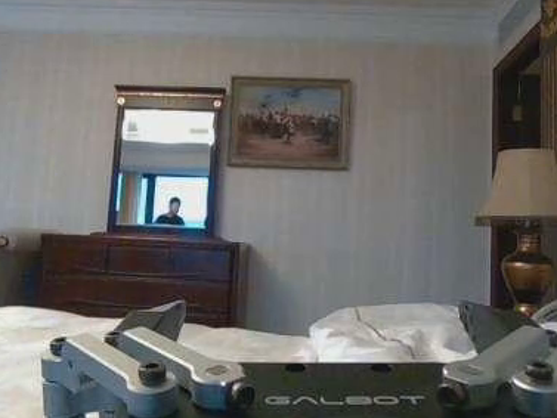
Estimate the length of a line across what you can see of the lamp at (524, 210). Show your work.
True size ~ 56.4 cm
Edges: (499, 152), (553, 278)
Size in the image = sqrt((553 - 499)**2 + (278 - 152)**2) = 137 px
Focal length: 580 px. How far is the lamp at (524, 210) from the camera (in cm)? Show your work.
Depth = focal length * true size / size in the image = 580 * 56.4 / 137 = 238.8 cm
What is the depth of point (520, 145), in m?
3.554
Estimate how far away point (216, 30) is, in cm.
389.1
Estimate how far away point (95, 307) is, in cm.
323.4
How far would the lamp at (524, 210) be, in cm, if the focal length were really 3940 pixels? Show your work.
Depth = focal length * true size / size in the image = 3940 * 56.4 / 137 = 1622.0 cm
